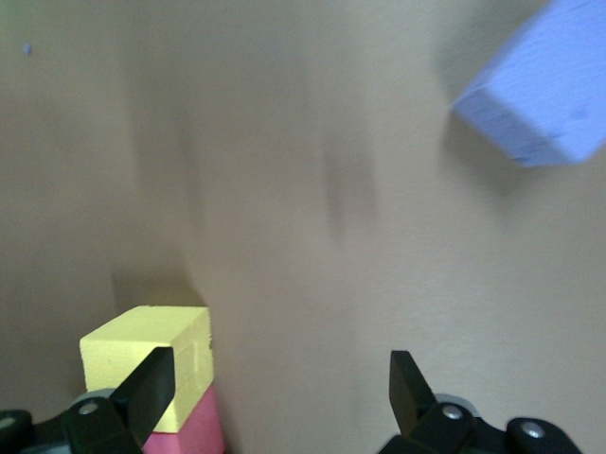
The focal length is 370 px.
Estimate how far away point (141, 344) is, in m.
0.206
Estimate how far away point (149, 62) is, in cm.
25.1
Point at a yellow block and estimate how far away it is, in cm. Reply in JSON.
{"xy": [115, 349], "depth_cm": 20.8}
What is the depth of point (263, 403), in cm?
27.7
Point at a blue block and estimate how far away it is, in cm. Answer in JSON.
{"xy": [537, 98], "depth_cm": 16.7}
